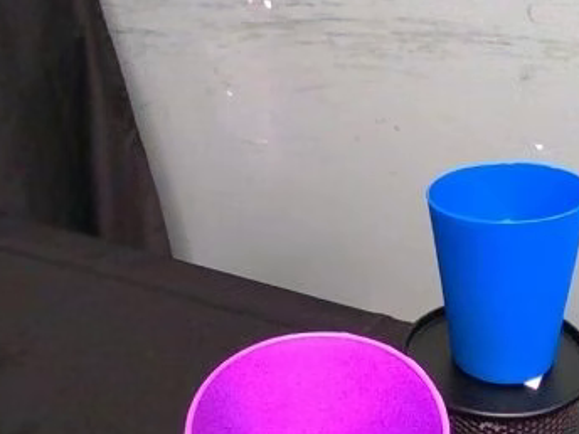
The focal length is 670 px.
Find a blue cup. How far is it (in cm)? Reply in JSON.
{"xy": [509, 306], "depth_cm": 25.8}
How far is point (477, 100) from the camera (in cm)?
65.8
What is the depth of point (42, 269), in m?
0.651
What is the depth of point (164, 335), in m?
0.521
